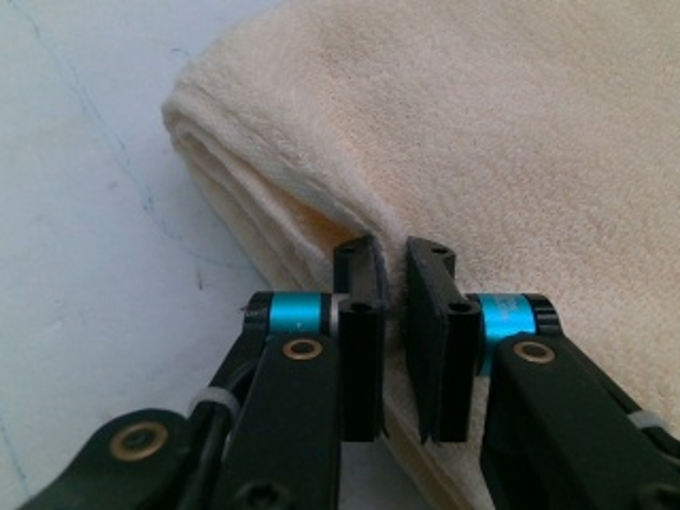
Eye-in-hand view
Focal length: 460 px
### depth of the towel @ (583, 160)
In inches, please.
5.4in.

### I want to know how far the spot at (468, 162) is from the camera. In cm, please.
Its depth is about 13.1cm.

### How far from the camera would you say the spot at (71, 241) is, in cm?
Close to 12.6cm.

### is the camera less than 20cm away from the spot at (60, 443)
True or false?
true

